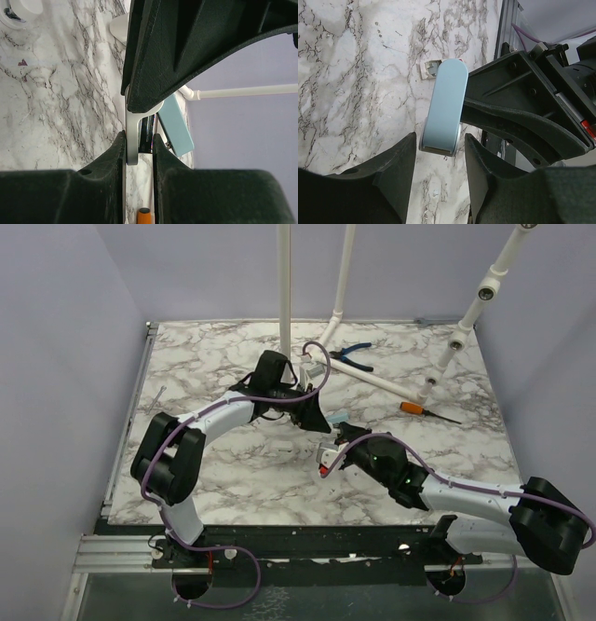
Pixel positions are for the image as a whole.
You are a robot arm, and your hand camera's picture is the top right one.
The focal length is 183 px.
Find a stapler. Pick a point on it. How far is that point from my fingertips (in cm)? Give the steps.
Where the fingertips would meet: at (440, 137), depth ≈ 14.9 cm
Stapler: at (447, 103), depth ≈ 12.3 cm
Ahead = object depth − fingertip depth = 12.3 − 14.9 = -2.6 cm
Right of the fingertips ≈ 0.6 cm
Down from the fingertips ≈ -2.6 cm
Total distance = √(ahead² + right² + down²) = √((-2.6)² + 0.6² + (-2.6)²) = 3.7 cm
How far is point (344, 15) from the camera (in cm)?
24.3
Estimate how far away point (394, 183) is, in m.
0.086
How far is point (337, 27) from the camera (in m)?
0.235
